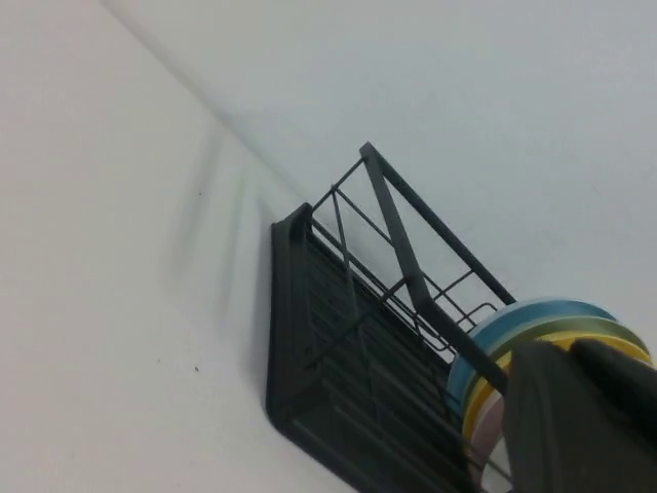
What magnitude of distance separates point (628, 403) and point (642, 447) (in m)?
0.011

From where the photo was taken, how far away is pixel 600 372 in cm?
10.1

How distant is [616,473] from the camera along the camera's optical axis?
7.6 centimetres

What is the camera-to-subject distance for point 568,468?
0.251 ft

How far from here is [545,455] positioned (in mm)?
90

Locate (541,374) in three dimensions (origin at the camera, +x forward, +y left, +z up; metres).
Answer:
(0.101, -0.034, -0.020)

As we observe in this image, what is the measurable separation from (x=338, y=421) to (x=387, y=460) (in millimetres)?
48

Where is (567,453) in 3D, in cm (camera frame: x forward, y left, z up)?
(8.0, -3.0, -2.5)

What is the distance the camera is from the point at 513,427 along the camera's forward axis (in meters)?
0.114

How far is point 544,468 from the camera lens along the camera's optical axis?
0.090 metres

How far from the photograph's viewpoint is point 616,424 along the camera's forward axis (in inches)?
3.42

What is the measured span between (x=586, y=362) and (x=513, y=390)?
0.015 m

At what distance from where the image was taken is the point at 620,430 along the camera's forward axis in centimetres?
8.6

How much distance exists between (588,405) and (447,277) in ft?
2.746

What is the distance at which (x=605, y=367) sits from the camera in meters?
0.102

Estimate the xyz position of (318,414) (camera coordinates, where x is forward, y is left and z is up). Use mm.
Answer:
(431, 8, -112)
